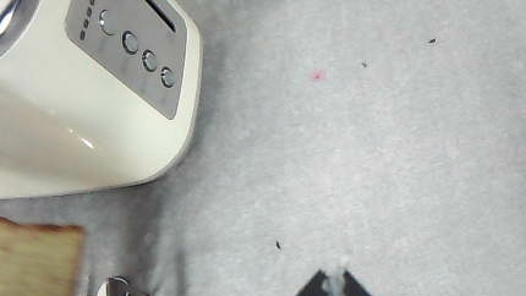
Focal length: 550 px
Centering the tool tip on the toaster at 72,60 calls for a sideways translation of 142 mm to the left.
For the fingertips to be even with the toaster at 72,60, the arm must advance 181 mm.
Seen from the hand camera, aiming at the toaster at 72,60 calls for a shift up.
